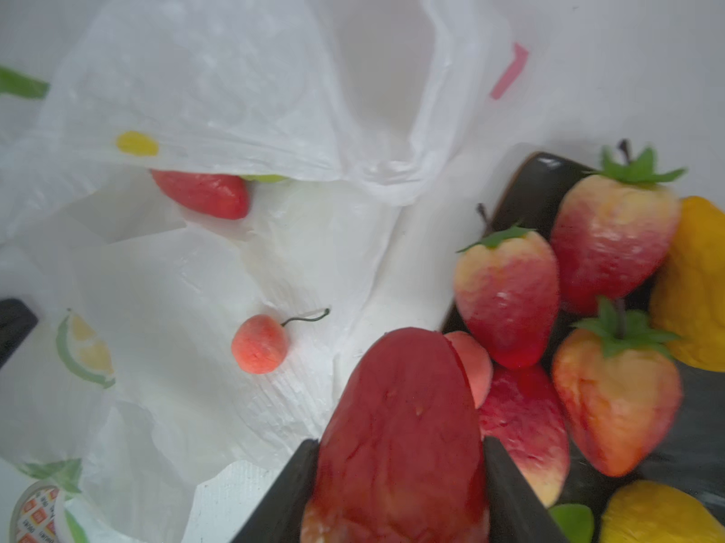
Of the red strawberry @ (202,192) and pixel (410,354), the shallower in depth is pixel (410,354).
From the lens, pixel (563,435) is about sixteen centimetres away.
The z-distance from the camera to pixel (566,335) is nineteen centimetres.
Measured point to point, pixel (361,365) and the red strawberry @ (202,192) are twenty centimetres apart.
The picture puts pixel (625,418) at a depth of fourteen centimetres.
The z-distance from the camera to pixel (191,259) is twenty-seven centimetres.
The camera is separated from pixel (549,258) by sixteen centimetres.
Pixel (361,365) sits ten centimetres from the camera.
